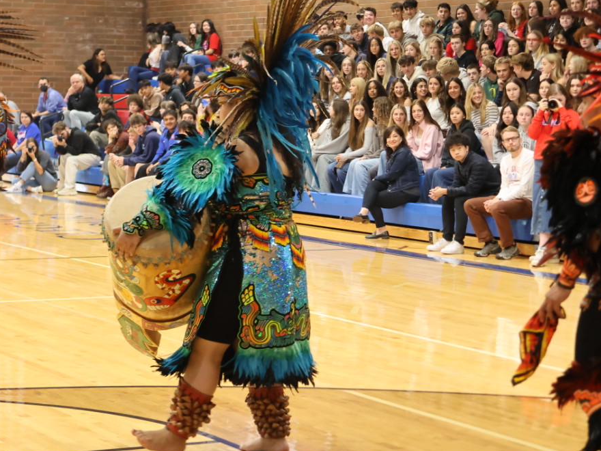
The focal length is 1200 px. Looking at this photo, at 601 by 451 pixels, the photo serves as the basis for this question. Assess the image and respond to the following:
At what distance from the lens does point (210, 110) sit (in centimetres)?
498

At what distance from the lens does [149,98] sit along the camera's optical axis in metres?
17.3

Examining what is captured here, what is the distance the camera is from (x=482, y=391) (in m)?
6.09

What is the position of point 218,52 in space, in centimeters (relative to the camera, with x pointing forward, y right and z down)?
(2019, -139, -292)

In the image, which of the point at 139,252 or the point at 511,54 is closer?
the point at 139,252

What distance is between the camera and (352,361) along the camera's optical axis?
672 cm

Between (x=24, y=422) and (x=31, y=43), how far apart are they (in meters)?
17.5

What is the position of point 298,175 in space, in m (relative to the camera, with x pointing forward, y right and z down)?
(4.68, -0.01, -0.20)

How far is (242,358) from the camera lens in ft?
15.0

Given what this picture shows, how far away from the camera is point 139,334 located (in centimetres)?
486

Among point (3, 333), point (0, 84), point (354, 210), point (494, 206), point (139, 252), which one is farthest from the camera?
point (0, 84)

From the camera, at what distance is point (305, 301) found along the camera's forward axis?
4727 mm

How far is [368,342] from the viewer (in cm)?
727

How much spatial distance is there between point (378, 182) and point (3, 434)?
7966 millimetres

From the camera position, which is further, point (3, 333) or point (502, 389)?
point (3, 333)

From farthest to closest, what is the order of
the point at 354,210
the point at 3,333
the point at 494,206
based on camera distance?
the point at 354,210 > the point at 494,206 > the point at 3,333

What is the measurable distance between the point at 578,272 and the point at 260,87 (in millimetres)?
1382

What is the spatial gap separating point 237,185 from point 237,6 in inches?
665

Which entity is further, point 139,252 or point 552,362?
point 552,362

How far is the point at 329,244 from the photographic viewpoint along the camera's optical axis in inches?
477

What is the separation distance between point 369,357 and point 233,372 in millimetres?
2358

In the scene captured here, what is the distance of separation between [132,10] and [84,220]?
10826 mm

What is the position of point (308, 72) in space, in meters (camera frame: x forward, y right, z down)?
(4.71, 0.03, -0.60)
